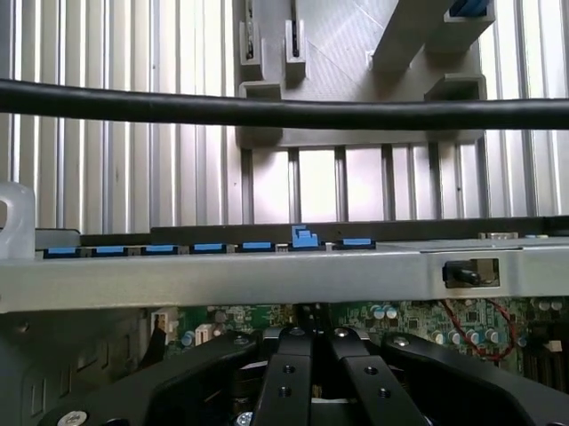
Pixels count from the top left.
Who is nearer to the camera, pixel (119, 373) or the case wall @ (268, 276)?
case wall @ (268, 276)
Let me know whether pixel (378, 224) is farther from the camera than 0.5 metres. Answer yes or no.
no
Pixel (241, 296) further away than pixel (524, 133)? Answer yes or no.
no
